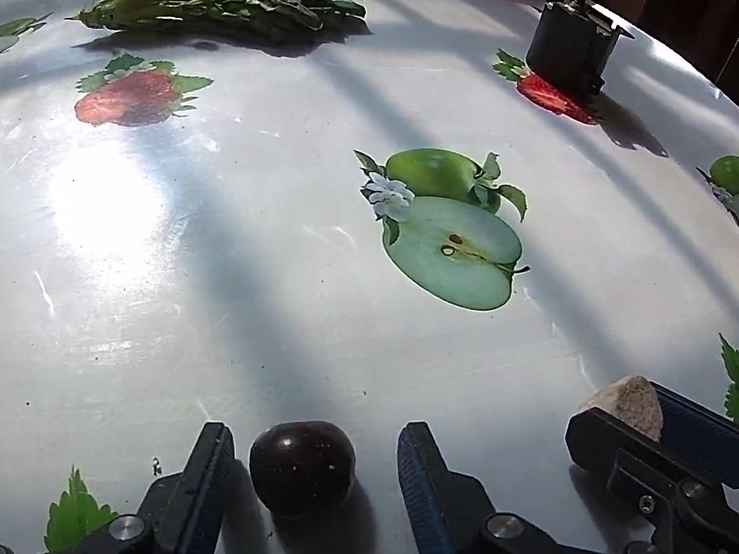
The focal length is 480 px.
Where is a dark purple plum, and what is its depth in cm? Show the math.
Location: (303, 467)
Endpoints: (249, 473), (354, 466)
Size in pixels = √((354 − 249)² + (473 − 466)²) = 105 px
Real size ≈ 2.5 cm
Distance from the camera = focal length × real size / size in pixels = 480 × 2.5 / 105 = 11.4 cm
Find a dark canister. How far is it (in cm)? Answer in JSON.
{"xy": [571, 46], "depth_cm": 25.8}
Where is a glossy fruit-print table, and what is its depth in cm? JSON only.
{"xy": [178, 268], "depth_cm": 16.1}
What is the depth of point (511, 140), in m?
0.23
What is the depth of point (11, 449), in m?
0.12
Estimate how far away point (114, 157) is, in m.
0.19
